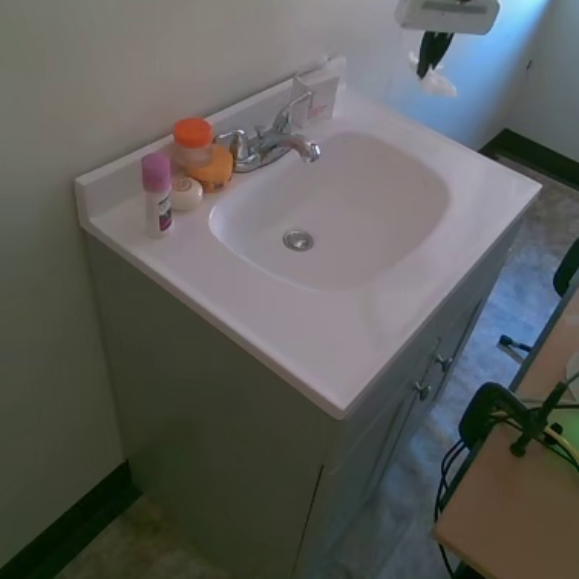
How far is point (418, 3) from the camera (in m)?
1.028
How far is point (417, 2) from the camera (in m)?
1.025
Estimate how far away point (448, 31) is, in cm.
109.2
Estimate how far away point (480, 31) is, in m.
1.114
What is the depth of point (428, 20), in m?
1.059
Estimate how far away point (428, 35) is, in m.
1.098
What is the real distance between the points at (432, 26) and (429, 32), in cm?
1.9
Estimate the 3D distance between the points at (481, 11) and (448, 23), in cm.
6.9
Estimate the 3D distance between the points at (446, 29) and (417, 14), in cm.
7.5
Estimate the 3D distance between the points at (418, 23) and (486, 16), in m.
0.137
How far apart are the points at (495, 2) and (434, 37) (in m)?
0.120
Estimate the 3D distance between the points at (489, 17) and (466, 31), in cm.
4.7
